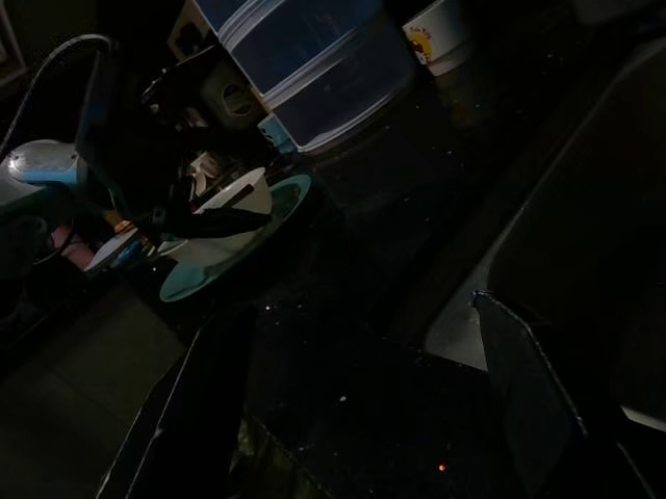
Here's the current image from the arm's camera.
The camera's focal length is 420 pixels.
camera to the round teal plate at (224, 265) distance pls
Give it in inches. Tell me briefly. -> Measured from the camera, the round teal plate at (224, 265) is 16.4 inches away.
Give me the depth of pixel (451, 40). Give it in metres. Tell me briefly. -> Measured from the camera, pixel (451, 40) is 0.572 metres away.
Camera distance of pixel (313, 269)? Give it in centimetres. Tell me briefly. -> The distance from the camera to pixel (313, 269) is 34.7 centimetres.
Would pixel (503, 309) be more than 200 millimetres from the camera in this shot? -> No.
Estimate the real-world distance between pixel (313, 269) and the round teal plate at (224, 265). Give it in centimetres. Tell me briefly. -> distance from pixel (313, 269) to the round teal plate at (224, 265) is roughly 11.5 centimetres
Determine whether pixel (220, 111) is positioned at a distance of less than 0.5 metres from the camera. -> No.
